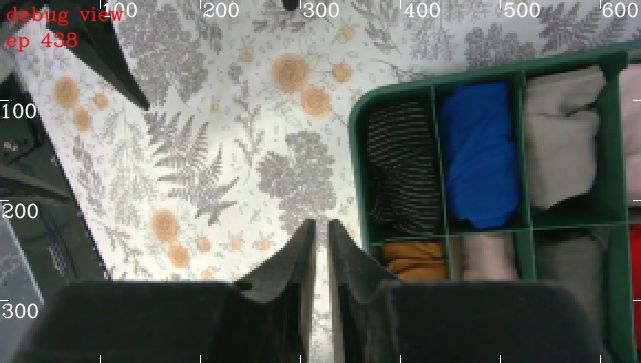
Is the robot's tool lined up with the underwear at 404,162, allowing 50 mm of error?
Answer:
No
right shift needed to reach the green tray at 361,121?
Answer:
Yes
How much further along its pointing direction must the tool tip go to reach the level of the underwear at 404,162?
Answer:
Approximately 92 mm
